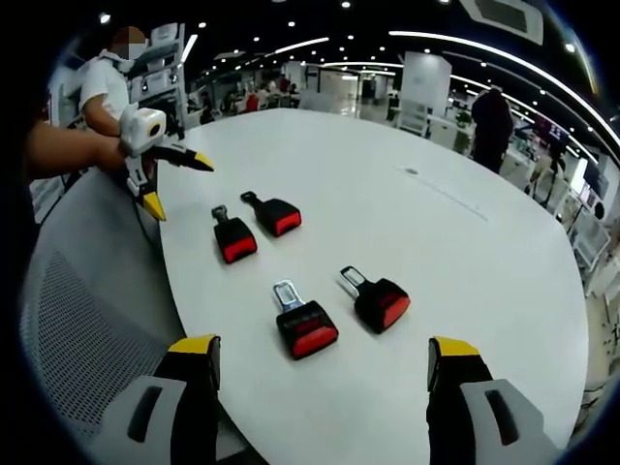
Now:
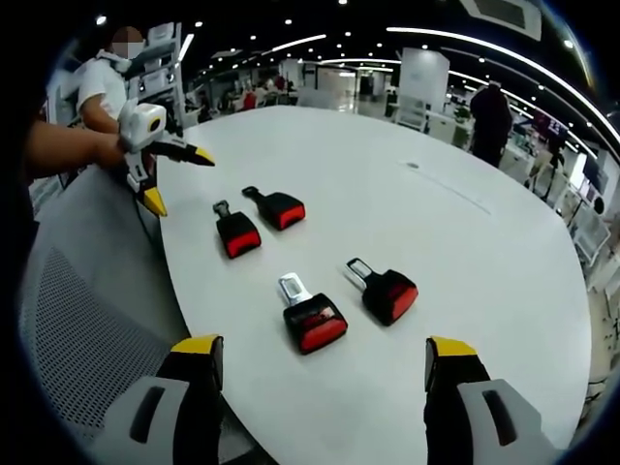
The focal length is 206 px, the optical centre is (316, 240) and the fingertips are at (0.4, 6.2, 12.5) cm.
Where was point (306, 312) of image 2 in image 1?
[299, 318]
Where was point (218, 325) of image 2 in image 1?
[214, 329]
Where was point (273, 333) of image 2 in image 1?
[267, 338]
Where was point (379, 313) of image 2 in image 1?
[370, 321]
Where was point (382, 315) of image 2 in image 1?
[373, 323]
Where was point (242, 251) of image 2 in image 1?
[239, 256]
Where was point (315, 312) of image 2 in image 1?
[307, 319]
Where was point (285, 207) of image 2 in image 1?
[281, 214]
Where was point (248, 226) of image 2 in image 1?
[245, 232]
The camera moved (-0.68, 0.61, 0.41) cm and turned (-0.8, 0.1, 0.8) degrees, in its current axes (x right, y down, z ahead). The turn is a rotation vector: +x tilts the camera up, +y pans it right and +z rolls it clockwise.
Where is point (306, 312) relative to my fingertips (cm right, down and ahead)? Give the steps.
Match in image 1: (299, 318)
Lens distortion: small
Without the rotation = (299, 318) rotated by (0.8, -0.1, -0.8) degrees = (300, 315)
Disparity in x = 300 − 306 = -6 px, too small to triangulate
Depth by eye ≈ 18.5 cm
Right of the camera ≈ -0.9 cm
Down from the camera ≈ 6.7 cm
From the fingertips = (right, down, depth) − fingertips = (-0.9, 6.7, 18.5) − (0.4, 6.2, 12.5) = (-1.3, 0.5, 6.0) cm
Is that point where the fingertips would close? no
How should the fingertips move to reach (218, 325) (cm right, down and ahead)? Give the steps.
Match in image 1: (214, 329)
Lens distortion: too large to triangulate
Depth by eye ≈ 19.4 cm
Right of the camera ≈ -10.7 cm
Down from the camera ≈ 9.3 cm
From the fingertips = (right, down, depth) − fingertips = (-10.7, 9.3, 19.4) − (0.4, 6.2, 12.5) = (-11.1, 3.1, 6.9) cm
Is that point where the fingertips would close? no
